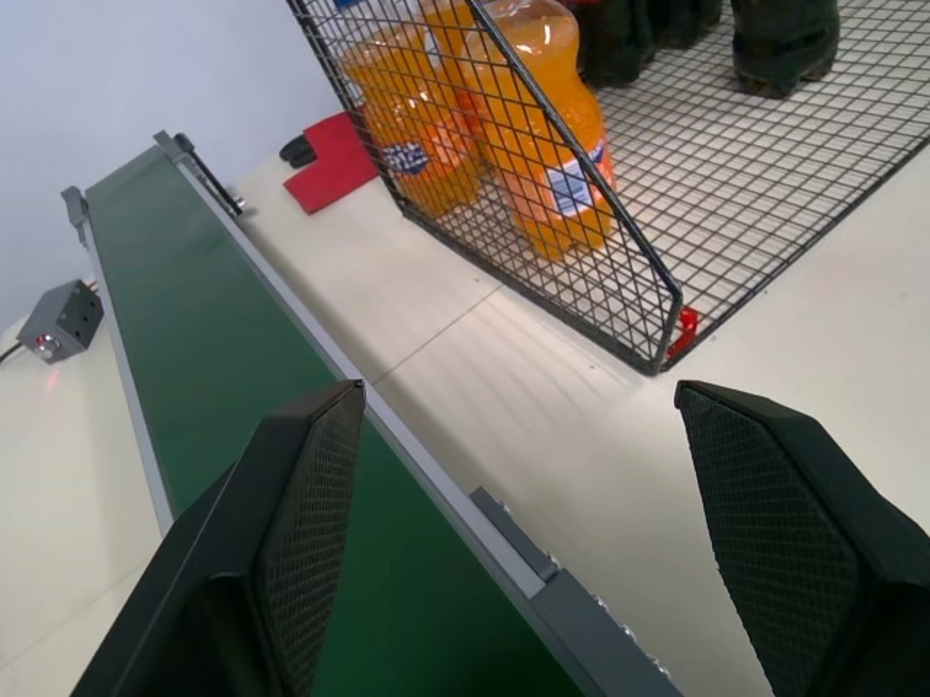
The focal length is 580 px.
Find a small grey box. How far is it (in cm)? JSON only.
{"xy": [57, 318], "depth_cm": 48.0}
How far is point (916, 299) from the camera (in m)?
0.243
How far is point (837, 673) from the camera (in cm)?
6.2
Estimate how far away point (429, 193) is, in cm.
39.7
